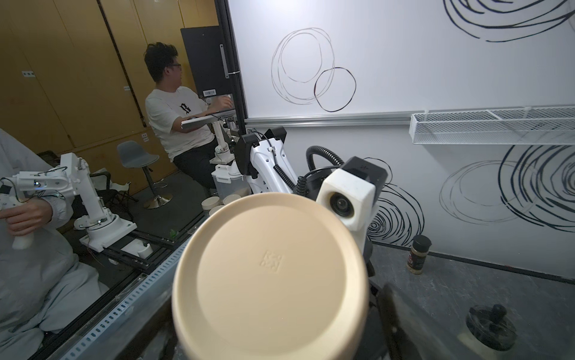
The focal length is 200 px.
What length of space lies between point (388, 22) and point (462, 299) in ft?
2.19

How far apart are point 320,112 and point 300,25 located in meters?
0.23

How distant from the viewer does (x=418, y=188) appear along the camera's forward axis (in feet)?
2.06

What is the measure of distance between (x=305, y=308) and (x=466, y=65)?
0.65 meters

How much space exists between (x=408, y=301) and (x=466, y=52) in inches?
24.44

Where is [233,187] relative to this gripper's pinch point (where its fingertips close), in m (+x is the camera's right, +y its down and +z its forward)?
(-0.220, -0.014, 0.816)

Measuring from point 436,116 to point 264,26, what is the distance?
0.53m

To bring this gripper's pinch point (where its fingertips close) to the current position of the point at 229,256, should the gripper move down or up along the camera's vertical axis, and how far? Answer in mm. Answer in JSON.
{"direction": "up", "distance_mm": 21}

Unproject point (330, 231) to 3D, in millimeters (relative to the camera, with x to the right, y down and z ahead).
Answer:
(21, 21, 88)

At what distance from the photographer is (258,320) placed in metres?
0.07

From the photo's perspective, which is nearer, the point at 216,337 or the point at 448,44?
the point at 216,337

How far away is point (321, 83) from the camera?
2.002ft

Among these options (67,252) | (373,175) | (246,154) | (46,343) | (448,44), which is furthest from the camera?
(67,252)

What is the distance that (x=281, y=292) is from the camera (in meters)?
0.07

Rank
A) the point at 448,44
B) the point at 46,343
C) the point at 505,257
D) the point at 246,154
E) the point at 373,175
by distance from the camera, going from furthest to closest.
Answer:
the point at 505,257 > the point at 46,343 > the point at 448,44 > the point at 246,154 > the point at 373,175

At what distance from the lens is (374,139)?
619 mm

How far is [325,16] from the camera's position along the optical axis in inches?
21.20

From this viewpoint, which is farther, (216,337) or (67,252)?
(67,252)

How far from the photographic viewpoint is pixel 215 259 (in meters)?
0.08

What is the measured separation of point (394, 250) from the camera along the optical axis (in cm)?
65.1

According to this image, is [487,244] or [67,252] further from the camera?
[67,252]

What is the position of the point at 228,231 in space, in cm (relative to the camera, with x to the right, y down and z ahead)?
(-2.4, 2.2, 9.0)

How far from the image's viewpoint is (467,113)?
47.9cm

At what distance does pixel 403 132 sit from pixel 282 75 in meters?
0.40

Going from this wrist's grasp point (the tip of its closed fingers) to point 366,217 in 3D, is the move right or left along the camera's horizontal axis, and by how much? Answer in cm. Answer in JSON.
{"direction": "right", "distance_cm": 5.5}

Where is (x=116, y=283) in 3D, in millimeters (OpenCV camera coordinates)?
(-555, 328, 676)

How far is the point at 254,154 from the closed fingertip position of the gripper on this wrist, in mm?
307
